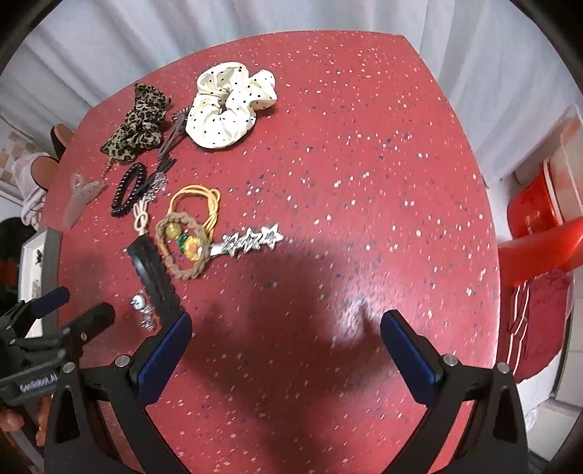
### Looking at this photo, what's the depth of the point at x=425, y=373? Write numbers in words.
Sixty-one millimetres.

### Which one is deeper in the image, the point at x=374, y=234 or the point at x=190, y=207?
The point at x=190, y=207.

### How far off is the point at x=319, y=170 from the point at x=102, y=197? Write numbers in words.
Two hundred seventy-one millimetres.

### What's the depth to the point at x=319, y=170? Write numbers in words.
One hundred sixty-nine millimetres.

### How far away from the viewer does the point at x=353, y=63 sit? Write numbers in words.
One hundred ninety-nine millimetres.

